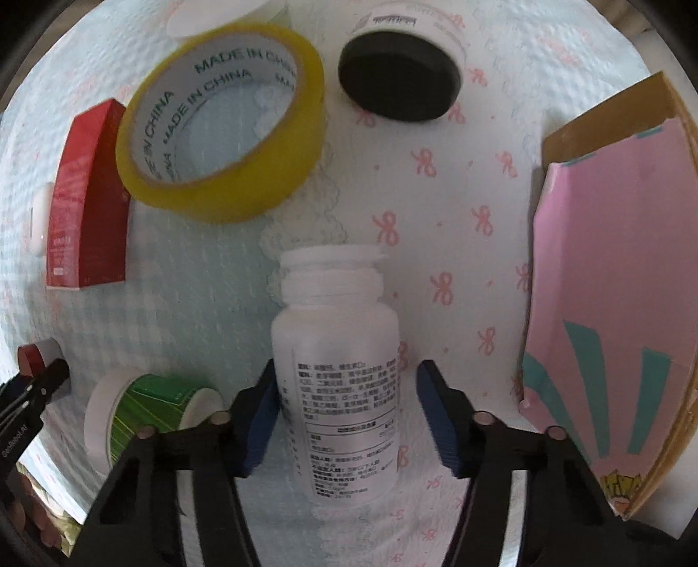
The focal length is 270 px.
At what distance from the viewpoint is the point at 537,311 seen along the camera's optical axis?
0.130 metres

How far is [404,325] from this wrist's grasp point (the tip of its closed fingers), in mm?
38

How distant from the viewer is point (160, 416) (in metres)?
0.092

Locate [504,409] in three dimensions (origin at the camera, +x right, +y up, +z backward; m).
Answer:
(0.107, -0.078, -0.152)

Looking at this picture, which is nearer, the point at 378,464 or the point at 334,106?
the point at 378,464

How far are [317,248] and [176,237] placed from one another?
0.299 ft

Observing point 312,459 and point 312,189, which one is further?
point 312,189

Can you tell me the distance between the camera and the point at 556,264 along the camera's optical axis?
0.385 feet

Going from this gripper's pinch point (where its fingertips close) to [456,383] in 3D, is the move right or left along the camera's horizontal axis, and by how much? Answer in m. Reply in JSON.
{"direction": "right", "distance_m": 0.064}

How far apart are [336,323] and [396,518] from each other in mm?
199

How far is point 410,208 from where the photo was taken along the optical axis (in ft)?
0.456

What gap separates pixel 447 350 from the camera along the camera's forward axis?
147mm

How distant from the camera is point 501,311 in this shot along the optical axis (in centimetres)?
14.8

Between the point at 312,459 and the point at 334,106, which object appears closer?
the point at 312,459

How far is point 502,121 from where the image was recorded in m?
0.136

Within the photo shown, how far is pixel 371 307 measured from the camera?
100 millimetres

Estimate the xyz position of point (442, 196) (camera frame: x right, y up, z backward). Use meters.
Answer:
(0.053, 0.058, -0.141)

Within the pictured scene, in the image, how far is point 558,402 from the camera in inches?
4.00

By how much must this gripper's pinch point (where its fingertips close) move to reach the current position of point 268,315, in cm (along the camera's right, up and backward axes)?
(-4.3, 2.7, -0.3)

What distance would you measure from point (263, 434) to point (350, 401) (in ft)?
0.114

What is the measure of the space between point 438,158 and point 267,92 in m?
0.110

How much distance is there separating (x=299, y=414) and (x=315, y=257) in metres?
0.060

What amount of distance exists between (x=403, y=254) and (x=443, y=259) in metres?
0.024

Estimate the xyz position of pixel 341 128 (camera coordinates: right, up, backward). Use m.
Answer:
(-0.005, 0.095, -0.129)

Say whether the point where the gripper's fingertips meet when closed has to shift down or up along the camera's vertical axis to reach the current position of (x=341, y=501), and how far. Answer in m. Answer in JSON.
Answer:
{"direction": "down", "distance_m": 0.056}
